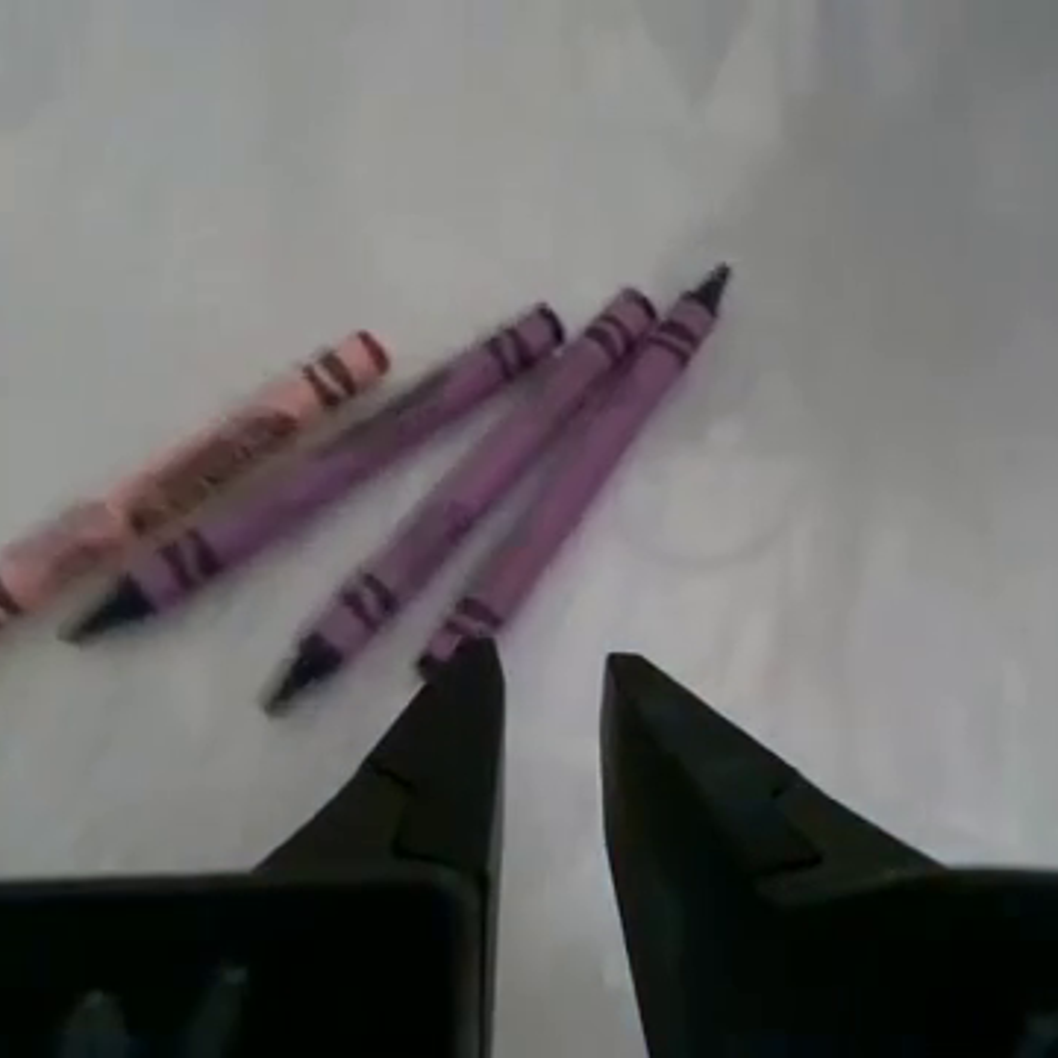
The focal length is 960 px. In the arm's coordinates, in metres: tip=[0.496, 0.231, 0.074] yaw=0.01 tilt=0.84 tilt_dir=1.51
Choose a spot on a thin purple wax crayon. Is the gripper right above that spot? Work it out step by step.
Thin purple wax crayon: at (509, 571)
Going straight down, the gripper lands at: (493, 803)
Gap right in the picture ≈ 0.001 m
Gap up in the picture ≈ 0.035 m
Picture right, in the arm's axes = (cos(yaw), sin(yaw)) = (cos(0.01), sin(0.01)) = (1.000, 0.010)
Picture up, in the arm's axes = (-sin(yaw), cos(yaw)) = (-0.010, 1.000)
Move = gap right × picture right + gap up × picture up = 0.001 × (1.000, 0.010) + 0.035 × (-0.010, 1.000) = (0.001, 0.035) m
New position = tip + move = (0.496, 0.231) + (0.001, 0.035) = (0.497, 0.266) m
Length of the move = √(0.001² + 0.035²) = 0.035 m
Lined up (within 0.02 m)? 0.035 ≥ 0.02, so no
